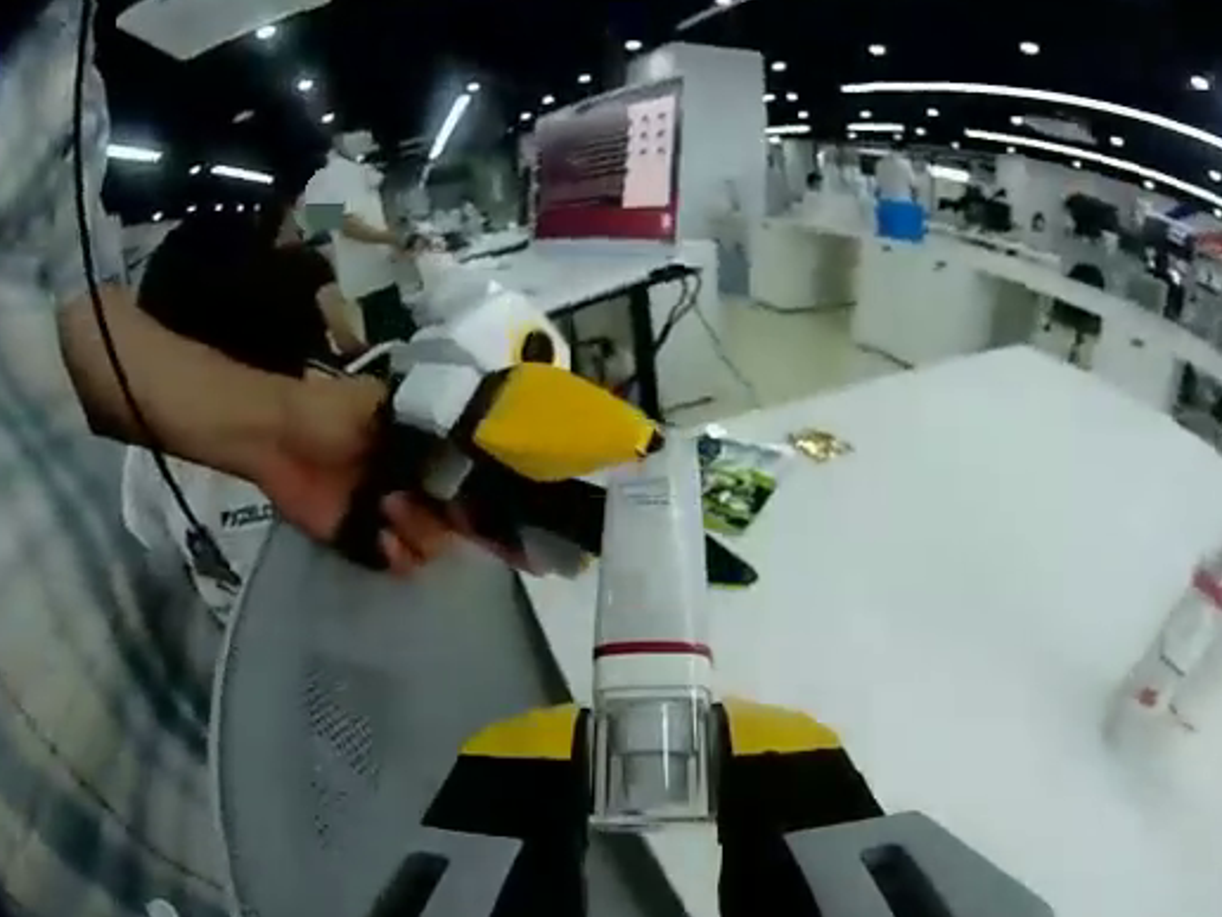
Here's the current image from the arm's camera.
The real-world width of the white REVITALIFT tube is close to 2.5 cm.
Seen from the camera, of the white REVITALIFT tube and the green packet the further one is the green packet.
